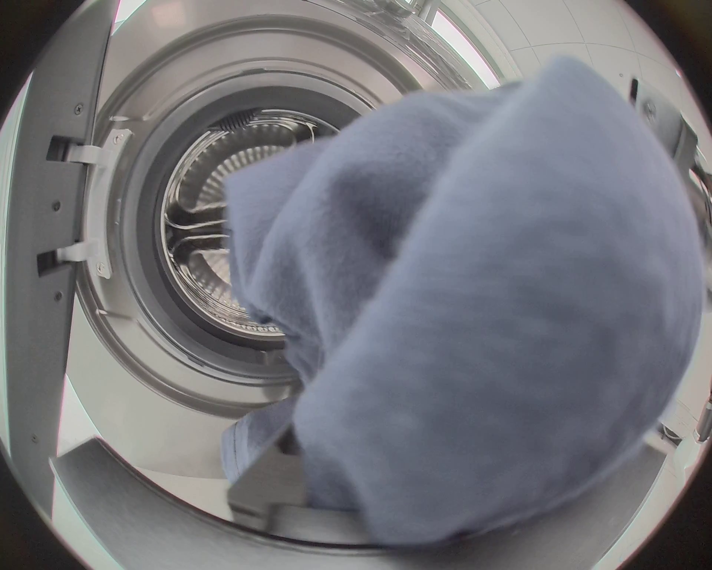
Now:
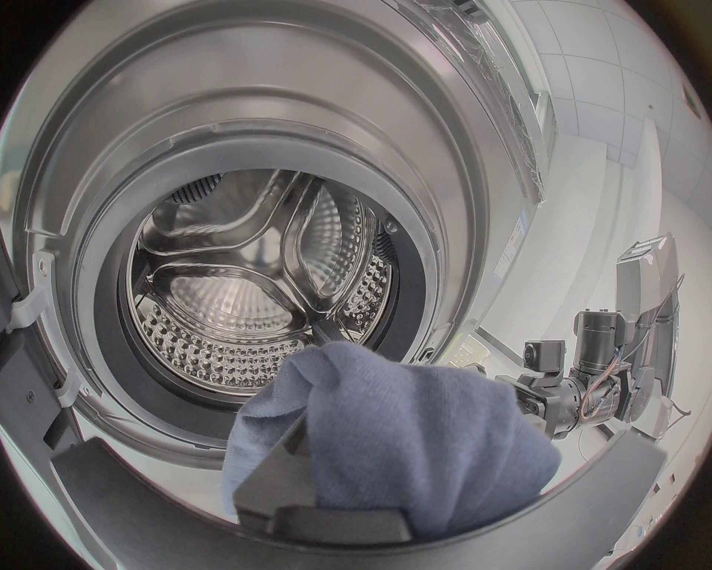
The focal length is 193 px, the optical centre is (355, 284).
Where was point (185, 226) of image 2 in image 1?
[205, 204]
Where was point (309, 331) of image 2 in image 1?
hidden
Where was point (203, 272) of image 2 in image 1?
[221, 244]
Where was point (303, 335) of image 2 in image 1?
hidden
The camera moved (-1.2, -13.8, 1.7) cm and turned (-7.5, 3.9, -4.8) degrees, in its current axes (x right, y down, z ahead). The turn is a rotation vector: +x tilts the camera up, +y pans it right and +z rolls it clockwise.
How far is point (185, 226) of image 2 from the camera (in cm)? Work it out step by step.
In image 1: (205, 204)
Lens distortion: too large to triangulate
Depth ≈ 27.1 cm
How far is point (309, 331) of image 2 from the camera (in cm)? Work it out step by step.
In image 1: hidden, so can't triangulate
Depth ≈ 50.5 cm
